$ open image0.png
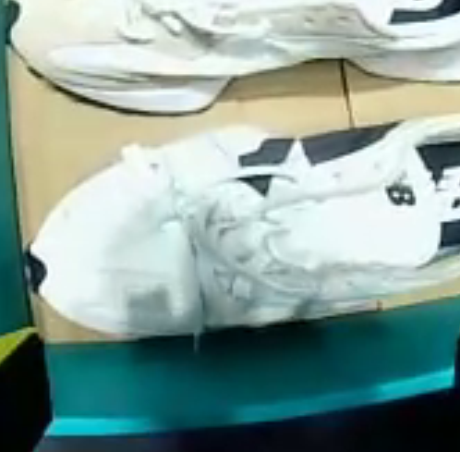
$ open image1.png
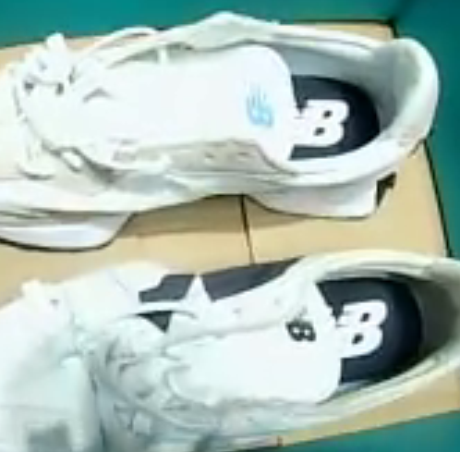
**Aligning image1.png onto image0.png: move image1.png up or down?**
Up.

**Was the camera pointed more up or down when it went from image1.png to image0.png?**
Down.

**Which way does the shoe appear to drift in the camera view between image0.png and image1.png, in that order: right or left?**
Left.

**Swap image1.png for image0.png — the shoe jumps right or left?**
Right.

